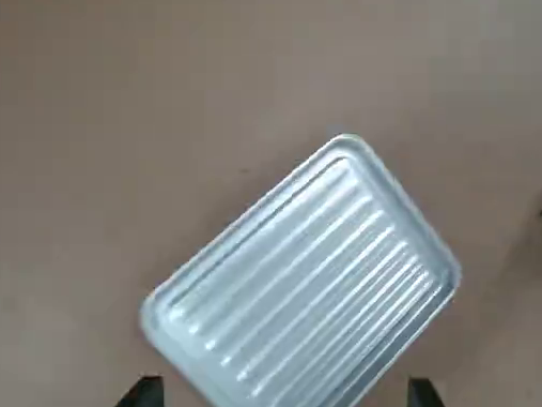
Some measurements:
[request] What advance is still needed to bring the fingertips level with the ribbed tray at pixel (300, 295)? Give it in mm.
[reply] About 228 millimetres
[request] Verify: TCP axis passes within 10 millimetres of the ribbed tray at pixel (300, 295). True or false?
[reply] False
